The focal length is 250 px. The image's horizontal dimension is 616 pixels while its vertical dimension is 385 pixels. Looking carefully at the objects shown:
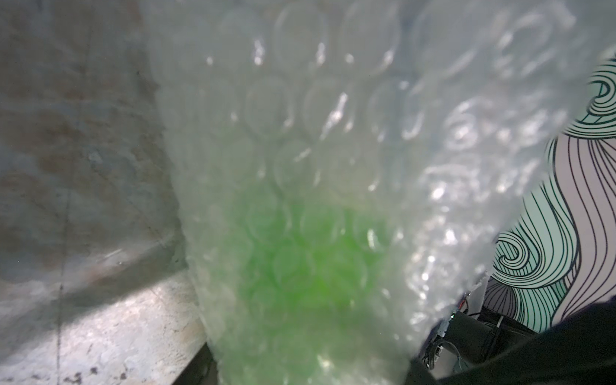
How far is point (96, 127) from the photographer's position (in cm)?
8.1

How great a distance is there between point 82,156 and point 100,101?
18 mm

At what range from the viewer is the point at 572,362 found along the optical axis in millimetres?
93

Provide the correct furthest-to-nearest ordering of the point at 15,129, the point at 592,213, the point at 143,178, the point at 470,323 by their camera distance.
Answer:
1. the point at 592,213
2. the point at 470,323
3. the point at 143,178
4. the point at 15,129

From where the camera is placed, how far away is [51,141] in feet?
0.247

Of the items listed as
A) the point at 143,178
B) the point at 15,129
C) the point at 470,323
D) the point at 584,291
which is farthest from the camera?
the point at 584,291

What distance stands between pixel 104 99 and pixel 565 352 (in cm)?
18.7

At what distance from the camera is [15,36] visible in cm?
6.7

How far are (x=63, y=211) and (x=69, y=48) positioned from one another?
47mm

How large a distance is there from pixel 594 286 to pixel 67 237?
0.785 meters

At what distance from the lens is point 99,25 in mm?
77

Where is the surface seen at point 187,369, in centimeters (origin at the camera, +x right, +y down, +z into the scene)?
(-3.7, 5.1, 7.3)

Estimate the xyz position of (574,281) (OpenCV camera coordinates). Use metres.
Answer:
(0.546, 0.172, 0.518)

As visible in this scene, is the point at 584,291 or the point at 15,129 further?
the point at 584,291

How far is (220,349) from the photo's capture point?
81mm

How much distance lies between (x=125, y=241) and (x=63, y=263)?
19mm

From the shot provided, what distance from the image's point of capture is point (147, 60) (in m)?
0.087

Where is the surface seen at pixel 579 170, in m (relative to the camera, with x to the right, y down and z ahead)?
(0.476, -0.035, 0.455)

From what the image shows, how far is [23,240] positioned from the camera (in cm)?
7.5

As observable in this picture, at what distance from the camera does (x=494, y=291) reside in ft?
2.115

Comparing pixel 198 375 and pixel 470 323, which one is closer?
pixel 198 375
